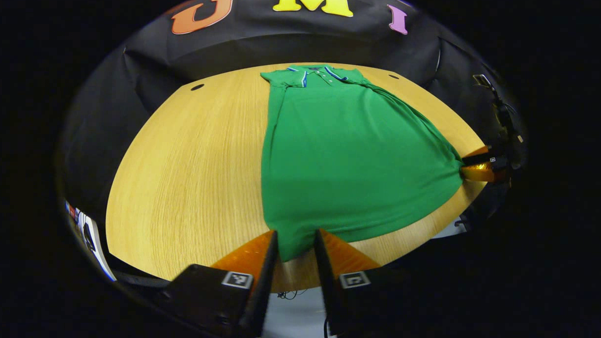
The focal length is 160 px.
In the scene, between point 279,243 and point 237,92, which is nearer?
point 279,243

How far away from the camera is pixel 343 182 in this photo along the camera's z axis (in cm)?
16.8

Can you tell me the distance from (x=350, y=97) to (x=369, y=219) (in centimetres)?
28.1

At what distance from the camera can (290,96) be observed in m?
0.289

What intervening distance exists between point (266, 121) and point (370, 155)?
168mm

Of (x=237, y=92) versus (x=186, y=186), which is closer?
(x=186, y=186)

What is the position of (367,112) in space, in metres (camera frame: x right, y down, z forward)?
(0.122, -0.118, 0.253)

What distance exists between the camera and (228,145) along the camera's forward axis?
0.206 m

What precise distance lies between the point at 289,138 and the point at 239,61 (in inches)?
21.92

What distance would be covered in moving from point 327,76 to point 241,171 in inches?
15.50

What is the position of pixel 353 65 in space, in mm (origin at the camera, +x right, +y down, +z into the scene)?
(241, -545, 542)

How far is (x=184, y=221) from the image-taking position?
0.440 feet

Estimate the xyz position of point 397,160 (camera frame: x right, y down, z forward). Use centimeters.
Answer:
(13.3, -1.4, 18.7)

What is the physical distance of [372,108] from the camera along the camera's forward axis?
0.869 ft

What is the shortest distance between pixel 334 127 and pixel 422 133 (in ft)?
0.584

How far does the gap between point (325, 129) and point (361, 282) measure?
21.2 centimetres

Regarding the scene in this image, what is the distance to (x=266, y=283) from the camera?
0.213 feet

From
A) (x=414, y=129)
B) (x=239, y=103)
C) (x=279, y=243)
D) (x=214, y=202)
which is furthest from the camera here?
(x=239, y=103)

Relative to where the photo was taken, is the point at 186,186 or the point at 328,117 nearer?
the point at 186,186

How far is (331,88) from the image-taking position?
318 mm

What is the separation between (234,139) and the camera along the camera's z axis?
8.45 inches

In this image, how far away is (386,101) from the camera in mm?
292

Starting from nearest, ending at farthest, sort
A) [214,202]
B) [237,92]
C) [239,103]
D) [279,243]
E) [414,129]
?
[279,243]
[214,202]
[414,129]
[239,103]
[237,92]
